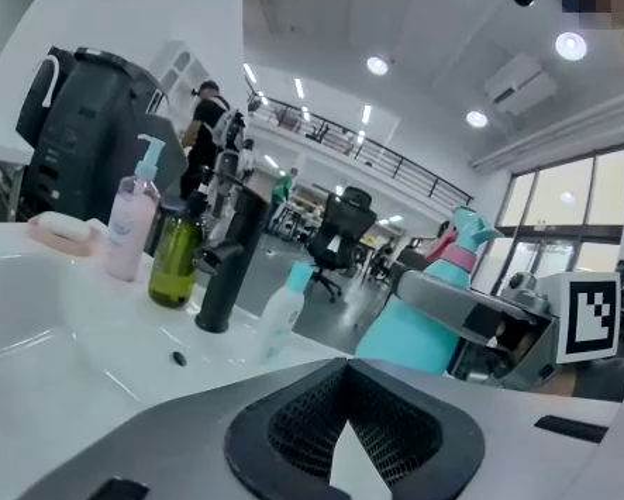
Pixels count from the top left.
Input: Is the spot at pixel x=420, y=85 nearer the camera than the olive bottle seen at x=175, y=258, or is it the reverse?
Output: The olive bottle seen at x=175, y=258.
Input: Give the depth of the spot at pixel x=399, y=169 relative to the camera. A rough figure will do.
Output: 5.3 m.
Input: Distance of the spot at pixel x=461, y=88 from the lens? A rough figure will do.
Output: 3.5 m.
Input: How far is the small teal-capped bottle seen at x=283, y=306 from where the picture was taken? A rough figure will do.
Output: 0.2 m.
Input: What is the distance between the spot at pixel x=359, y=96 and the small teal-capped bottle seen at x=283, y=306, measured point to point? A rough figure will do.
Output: 6.6 m.
